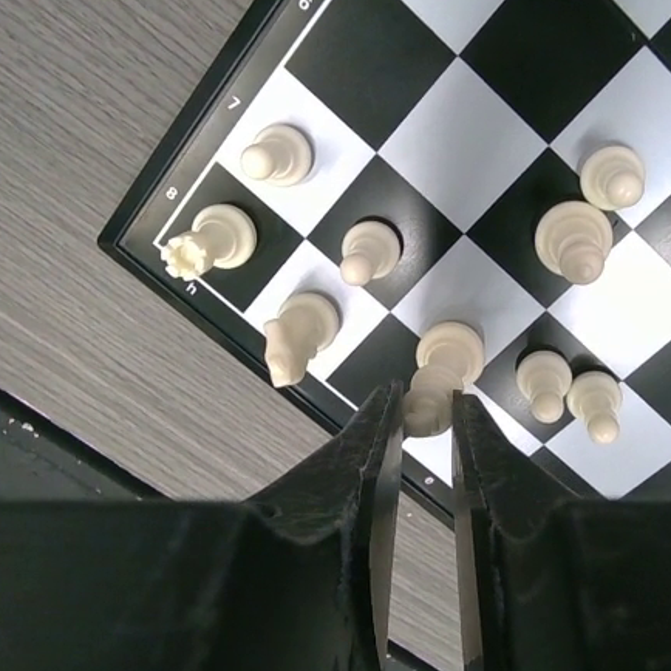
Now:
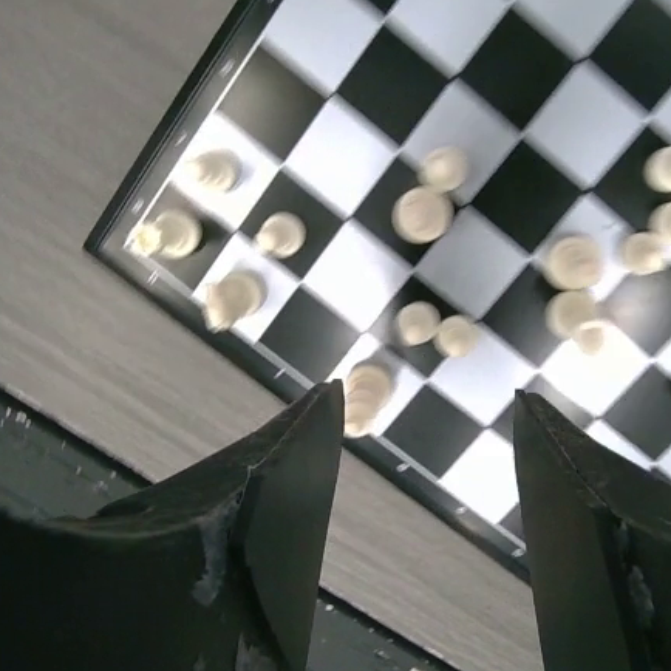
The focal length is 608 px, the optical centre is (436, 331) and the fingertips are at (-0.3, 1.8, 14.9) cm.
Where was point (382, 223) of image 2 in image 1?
[512, 245]
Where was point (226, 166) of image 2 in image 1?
[297, 148]
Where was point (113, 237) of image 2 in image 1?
[139, 229]
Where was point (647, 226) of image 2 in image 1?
out of view
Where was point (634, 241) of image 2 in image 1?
out of view
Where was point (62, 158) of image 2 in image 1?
[67, 108]
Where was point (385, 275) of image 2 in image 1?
[508, 315]
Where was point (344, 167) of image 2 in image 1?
[466, 162]
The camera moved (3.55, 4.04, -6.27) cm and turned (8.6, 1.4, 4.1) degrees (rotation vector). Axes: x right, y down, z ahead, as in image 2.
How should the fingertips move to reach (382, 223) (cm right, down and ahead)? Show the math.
Same point in image 1: (512, 245)
Lens distortion: small
With the camera's turn undone = (512, 245) rotated by (-8.6, -1.4, -4.1) degrees = (493, 332)
Shift in x = 493 − 382 = 111 px
Pixels from centre = 493 − 436 = 57 px
Depth = (focal length × move right − pixels from centre × move ahead) ÷ shift = (608 × 3.55 − 57 × (-6.27)) ÷ 111 = (2158.4 − (-357.39)) ÷ 111 = 2515.79 ÷ 111 = 22.7 cm
Right of the camera = (x − centre x) × depth ÷ focal length = (382 − 436) × 22.7 ÷ 608 = -2.0 cm
Down from the camera = (y − centre y) × depth ÷ focal length = (223 − 331) × 22.7 ÷ 608 = -4.0 cm
From the fingertips = (right, down, depth) − fingertips = (-2.0, -4.0, 22.7) − (-0.3, 1.8, 14.9) = (-1.7, -5.8, 7.8) cm
Between the fingers? no
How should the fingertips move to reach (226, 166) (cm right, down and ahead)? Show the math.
Same point in image 1: (297, 148)
Lens distortion: small
With the camera's turn undone = (297, 148) rotated by (-8.6, -1.4, -4.1) degrees = (277, 254)
Shift in y = 254 − 166 = 88 px
Pixels from centre = 254 − 331 = -77 px
Depth = (focal length × move down − pixels from centre × move ahead) ÷ shift = (608 × 4.04 − (-77) × (-6.27)) ÷ 88 = (2456.32 − 482.79) ÷ 88 = 1973.53 ÷ 88 = 22.4 cm
Right of the camera = (x − centre x) × depth ÷ focal length = (226 − 436) × 22.4 ÷ 608 = -7.7 cm
Down from the camera = (y − centre y) × depth ÷ focal length = (166 − 331) × 22.4 ÷ 608 = -6.1 cm
From the fingertips = (right, down, depth) − fingertips = (-7.7, -6.1, 22.4) − (-0.3, 1.8, 14.9) = (-7.4, -7.9, 7.5) cm
Between the fingers? no
